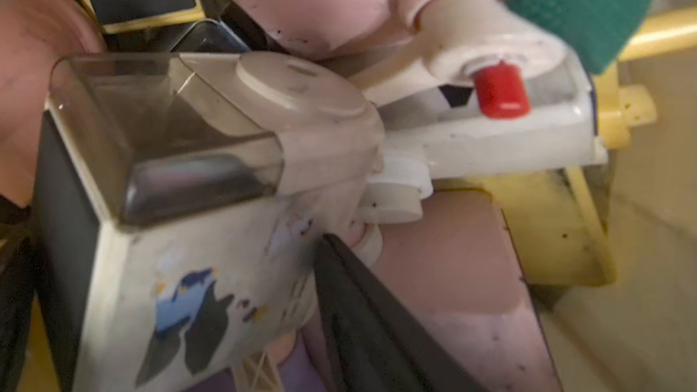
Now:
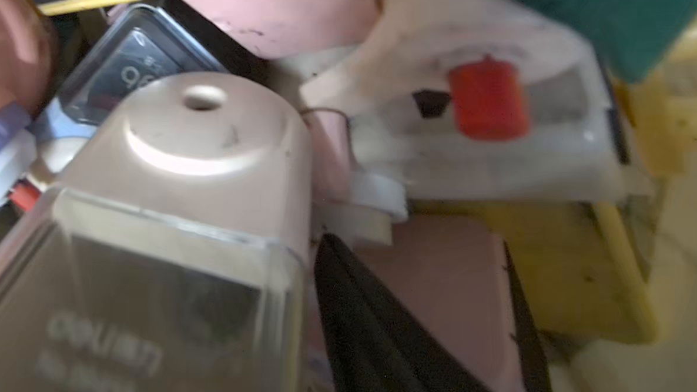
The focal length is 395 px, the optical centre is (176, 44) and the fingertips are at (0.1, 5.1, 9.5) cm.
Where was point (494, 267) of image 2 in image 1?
[498, 228]
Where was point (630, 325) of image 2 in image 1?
[596, 270]
